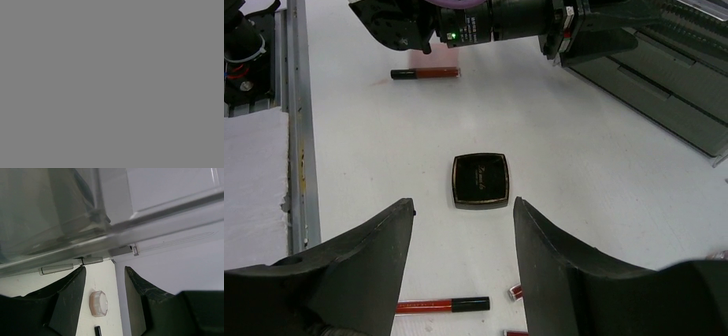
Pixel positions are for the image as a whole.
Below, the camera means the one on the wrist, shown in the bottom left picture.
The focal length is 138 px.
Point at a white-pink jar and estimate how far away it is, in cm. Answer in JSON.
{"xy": [97, 303], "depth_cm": 35.7}
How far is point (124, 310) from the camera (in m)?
0.685
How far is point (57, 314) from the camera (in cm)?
7.1
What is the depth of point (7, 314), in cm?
4.2
